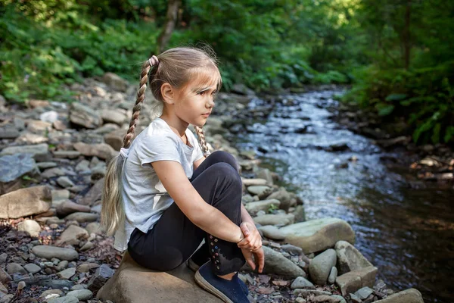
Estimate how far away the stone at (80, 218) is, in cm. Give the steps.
Endpoints: (65, 217), (99, 217)
Actual size ≈ 26.1 cm
Size in the image = 99 − 65 = 34 px
Focal length ≈ 410 px
Depth = focal length × actual size / size in the image = 410 × 26.1 / 34 = 314.7 cm
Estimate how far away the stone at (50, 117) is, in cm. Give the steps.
Endpoints: (39, 116), (58, 116)
Actual size ≈ 25.3 cm
Size in the image = 58 − 39 = 19 px
Depth = focal length × actual size / size in the image = 410 × 25.3 / 19 = 545.9 cm
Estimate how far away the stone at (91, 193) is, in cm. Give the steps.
Endpoints: (103, 178), (81, 203)
Actual size ≈ 29.7 cm
Size in the image = √((103 − 81)² + (203 − 178)²) = 33 px
Depth = focal length × actual size / size in the image = 410 × 29.7 / 33 = 369.0 cm
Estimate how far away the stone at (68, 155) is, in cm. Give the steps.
Endpoints: (53, 154), (80, 155)
Actual size ≈ 30.6 cm
Size in the image = √((80 − 53)² + (155 − 154)²) = 27 px
Depth = focal length × actual size / size in the image = 410 × 30.6 / 27 = 464.7 cm
